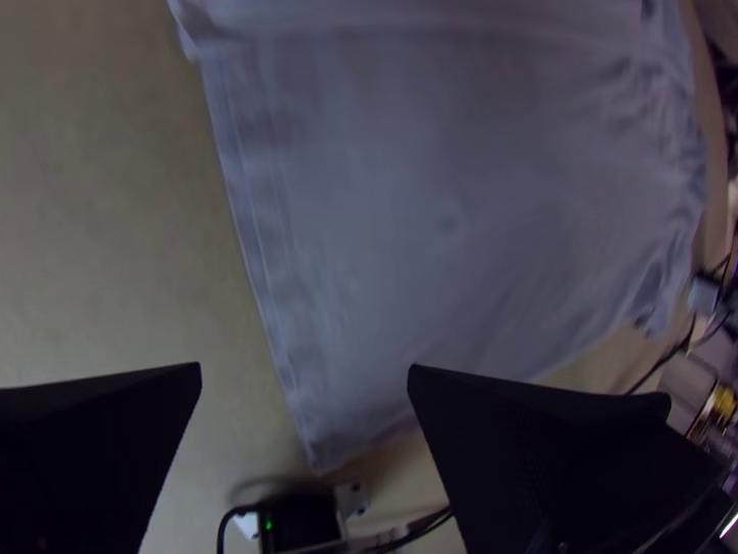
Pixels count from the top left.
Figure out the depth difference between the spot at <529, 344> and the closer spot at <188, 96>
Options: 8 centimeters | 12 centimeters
12 centimeters
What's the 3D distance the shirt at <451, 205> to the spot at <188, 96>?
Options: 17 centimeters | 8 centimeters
17 centimeters
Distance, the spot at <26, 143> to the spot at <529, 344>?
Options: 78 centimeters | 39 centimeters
39 centimeters
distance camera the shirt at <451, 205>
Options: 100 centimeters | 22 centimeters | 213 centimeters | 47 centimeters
22 centimeters
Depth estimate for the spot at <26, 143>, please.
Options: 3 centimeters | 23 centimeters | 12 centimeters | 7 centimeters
12 centimeters
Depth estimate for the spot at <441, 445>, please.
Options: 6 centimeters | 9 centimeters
9 centimeters
